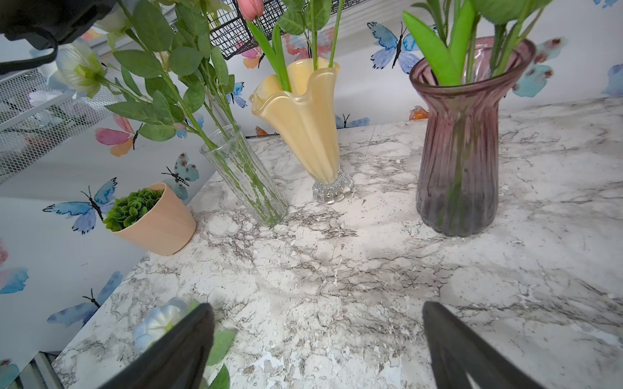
1. Tap the yellow vase at column 299, row 114 on its side nearest the purple vase at column 457, row 184. Does it scoot right or left as the camera sees it? Answer in JSON.
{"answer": "left"}
2. In standard image coordinates, where y grows downward, which of the purple vase at column 457, row 184 or the yellow vase at column 299, row 114 has the larger y value? Answer in JSON.
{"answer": "the purple vase"}
3. Working up from the photo's lower edge, would the purple vase at column 457, row 184 be met later than the pink tulip at column 250, row 15? Answer in JSON.
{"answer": "no"}
4. Which direction, right or left from the camera's perspective, does the yellow vase at column 299, row 114 travel if someone pushes it directly away from the purple vase at column 457, row 184? Answer in JSON.
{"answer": "left"}
